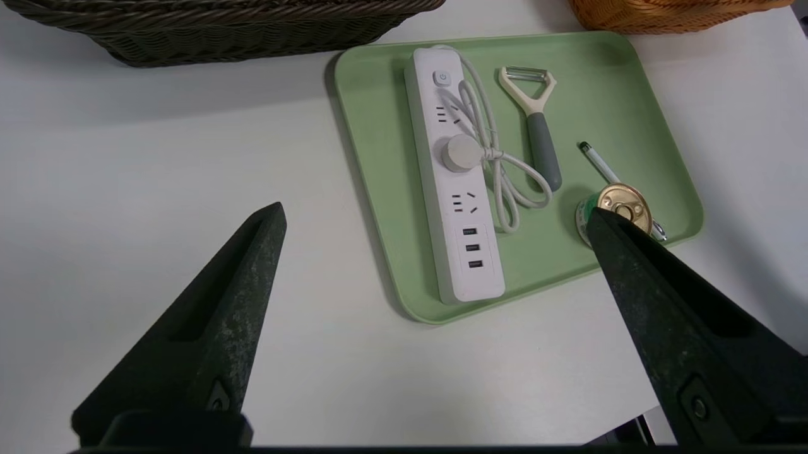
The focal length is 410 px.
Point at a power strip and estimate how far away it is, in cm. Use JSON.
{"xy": [456, 194], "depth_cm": 34.9}
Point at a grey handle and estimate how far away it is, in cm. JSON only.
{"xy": [545, 159], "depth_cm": 40.3}
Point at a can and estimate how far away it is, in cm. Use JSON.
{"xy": [618, 199], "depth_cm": 39.6}
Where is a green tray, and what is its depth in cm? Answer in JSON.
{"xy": [601, 111], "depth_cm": 46.9}
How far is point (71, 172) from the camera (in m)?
0.30
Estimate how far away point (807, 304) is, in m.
0.49
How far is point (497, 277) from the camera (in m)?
0.34
